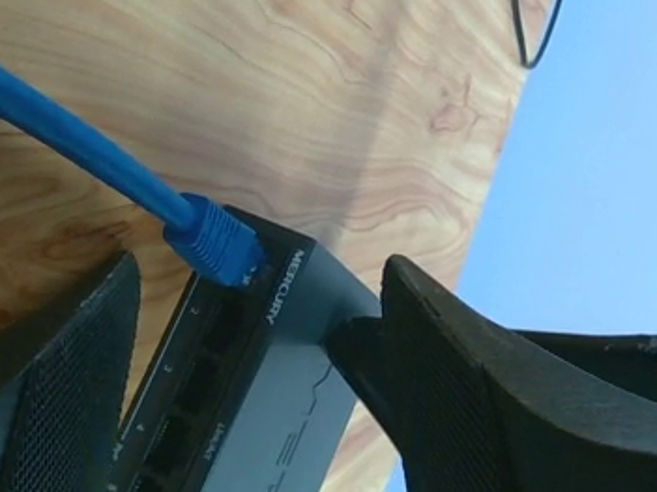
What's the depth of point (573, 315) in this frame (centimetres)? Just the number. 52.6
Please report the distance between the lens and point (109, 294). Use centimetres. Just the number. 12.0
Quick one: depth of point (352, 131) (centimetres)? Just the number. 23.6
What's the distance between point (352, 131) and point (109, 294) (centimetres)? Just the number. 13.2
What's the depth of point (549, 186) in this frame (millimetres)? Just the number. 524
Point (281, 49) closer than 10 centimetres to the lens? no
